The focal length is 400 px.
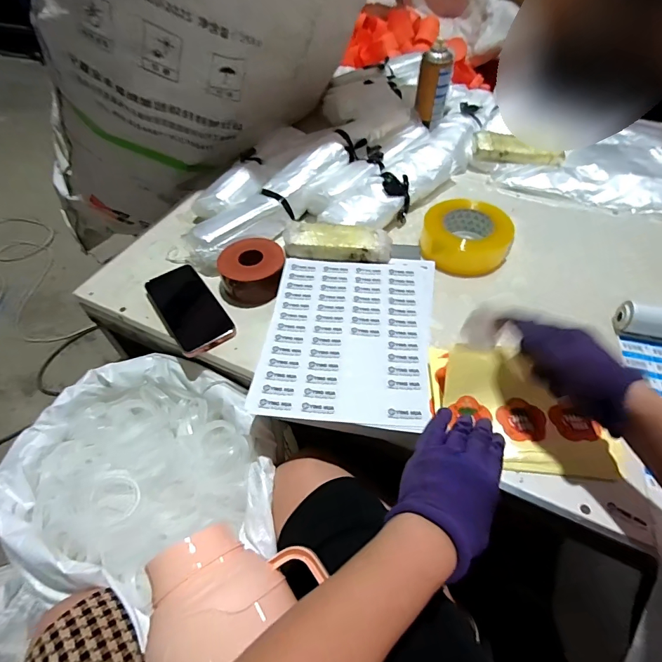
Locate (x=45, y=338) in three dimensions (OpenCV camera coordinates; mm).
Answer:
(-976, 24, 1379)

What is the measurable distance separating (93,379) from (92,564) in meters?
0.24

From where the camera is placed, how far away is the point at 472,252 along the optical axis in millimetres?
639

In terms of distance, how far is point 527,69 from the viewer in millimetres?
1644

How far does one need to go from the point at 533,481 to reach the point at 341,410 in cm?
21.7

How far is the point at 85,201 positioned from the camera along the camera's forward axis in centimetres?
100.8

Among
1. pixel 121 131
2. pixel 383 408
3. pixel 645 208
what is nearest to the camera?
pixel 383 408

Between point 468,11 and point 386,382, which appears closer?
point 386,382

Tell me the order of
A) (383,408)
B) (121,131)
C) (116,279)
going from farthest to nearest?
(121,131), (116,279), (383,408)

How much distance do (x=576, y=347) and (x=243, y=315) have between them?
41.0 cm

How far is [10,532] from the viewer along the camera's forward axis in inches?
17.97

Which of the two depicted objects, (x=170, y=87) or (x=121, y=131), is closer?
(x=170, y=87)

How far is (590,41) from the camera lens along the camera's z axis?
4.407 feet

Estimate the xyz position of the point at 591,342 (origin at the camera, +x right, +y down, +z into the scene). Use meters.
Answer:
(0.264, 0.011, 0.409)

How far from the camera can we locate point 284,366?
489mm

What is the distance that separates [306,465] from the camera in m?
0.49

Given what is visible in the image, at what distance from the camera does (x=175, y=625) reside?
1.067 feet

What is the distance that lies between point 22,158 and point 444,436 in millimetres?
2696

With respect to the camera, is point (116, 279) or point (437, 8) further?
point (437, 8)

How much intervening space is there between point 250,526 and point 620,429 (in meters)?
0.40

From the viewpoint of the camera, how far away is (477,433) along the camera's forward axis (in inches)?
16.98

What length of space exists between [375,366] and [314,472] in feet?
0.48

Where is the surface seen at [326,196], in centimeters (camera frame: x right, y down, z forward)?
(-0.7, -22.9, 68.1)
